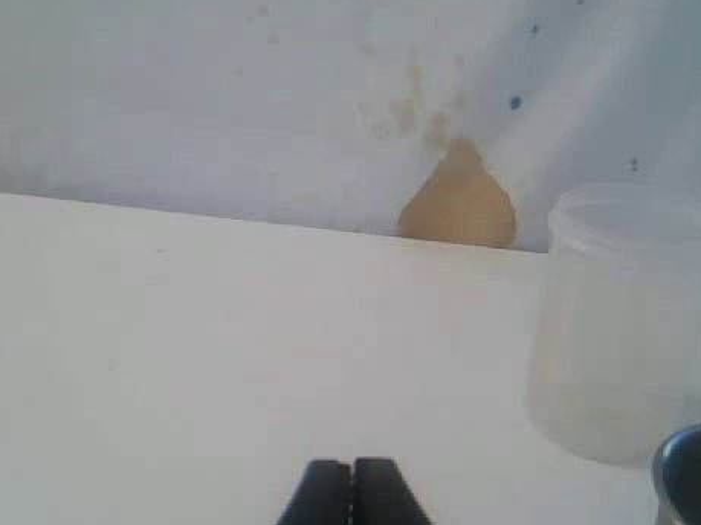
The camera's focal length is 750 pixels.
In this picture, how far from the camera is the frosted plastic cup at (x=640, y=257)?
A) 23.3 cm
B) 38.6 cm
B
Okay, and how long is the frosted plastic cup at (x=640, y=257)?
A) 11.0 cm
B) 23.6 cm
C) 16.1 cm
C
